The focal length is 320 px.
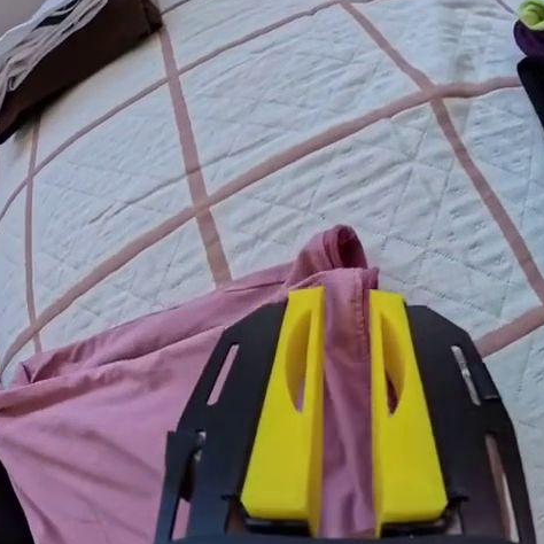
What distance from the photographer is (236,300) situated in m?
0.20

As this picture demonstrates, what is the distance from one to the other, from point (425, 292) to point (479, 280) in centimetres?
3.6

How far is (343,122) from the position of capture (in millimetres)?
224

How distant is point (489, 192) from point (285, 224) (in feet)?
0.46

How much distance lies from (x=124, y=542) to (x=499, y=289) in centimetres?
32.9

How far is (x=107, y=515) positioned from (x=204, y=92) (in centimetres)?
35.6

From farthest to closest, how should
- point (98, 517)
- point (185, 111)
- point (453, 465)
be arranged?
1. point (185, 111)
2. point (98, 517)
3. point (453, 465)

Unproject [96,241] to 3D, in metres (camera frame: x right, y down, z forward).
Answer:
(-0.146, -0.030, 0.256)

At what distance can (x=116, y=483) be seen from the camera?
0.20 m

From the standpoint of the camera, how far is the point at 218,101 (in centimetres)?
26.6

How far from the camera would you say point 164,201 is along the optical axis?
9.70 inches

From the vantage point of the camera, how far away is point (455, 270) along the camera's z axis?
0.571 ft

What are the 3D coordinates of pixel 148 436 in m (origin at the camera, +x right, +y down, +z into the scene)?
(-0.086, 0.101, 0.188)

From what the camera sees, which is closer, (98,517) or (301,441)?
(301,441)

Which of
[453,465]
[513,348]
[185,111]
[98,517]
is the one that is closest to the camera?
[453,465]

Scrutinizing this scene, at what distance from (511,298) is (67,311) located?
0.33 m

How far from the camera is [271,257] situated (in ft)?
0.67

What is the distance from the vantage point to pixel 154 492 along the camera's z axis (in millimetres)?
186

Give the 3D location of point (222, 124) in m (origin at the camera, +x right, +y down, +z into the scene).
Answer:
(-0.044, -0.120, 0.256)

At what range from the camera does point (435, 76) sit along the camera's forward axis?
21.7 cm

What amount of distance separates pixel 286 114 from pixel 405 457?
0.25 m

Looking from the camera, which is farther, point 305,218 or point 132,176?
point 132,176

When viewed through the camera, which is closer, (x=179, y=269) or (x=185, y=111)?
(x=179, y=269)
